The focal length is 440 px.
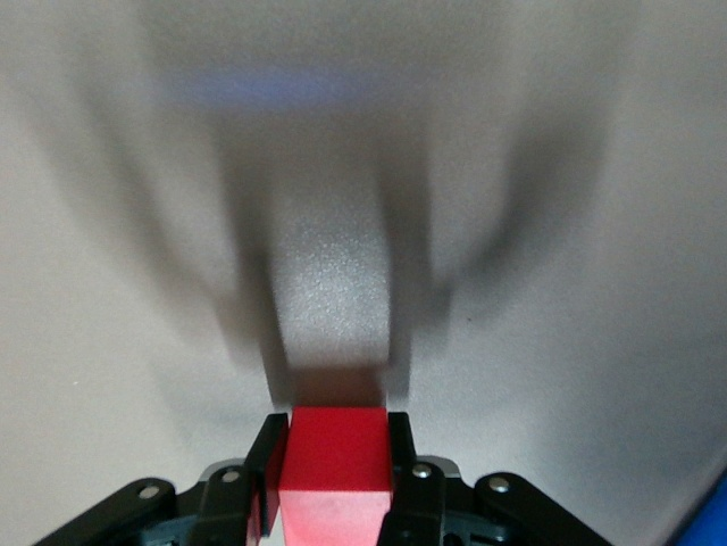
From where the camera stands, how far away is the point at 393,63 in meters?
0.100

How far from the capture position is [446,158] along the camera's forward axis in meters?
0.113

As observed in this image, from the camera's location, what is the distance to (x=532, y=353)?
15.4 centimetres

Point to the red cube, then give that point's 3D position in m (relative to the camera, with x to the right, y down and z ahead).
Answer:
[336,455], at (-0.009, 0.057, 0.139)

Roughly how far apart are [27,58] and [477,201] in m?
0.112

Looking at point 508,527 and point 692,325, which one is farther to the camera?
point 692,325

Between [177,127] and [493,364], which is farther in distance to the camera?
[493,364]

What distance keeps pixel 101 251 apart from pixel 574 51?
0.438 ft

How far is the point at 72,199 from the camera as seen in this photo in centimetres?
11.5

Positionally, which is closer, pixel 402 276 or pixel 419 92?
pixel 419 92

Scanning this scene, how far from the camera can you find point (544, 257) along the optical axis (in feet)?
0.431

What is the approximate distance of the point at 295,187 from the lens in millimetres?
116

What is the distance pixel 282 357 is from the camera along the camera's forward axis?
15.0 cm

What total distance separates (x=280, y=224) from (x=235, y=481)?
0.069 metres

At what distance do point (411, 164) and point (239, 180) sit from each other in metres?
0.045

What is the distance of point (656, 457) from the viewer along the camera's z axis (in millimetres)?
193

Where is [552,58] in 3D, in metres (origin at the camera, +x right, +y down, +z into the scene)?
(0.043, -0.050, 0.101)

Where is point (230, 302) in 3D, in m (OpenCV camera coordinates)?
(-0.042, 0.008, 0.136)
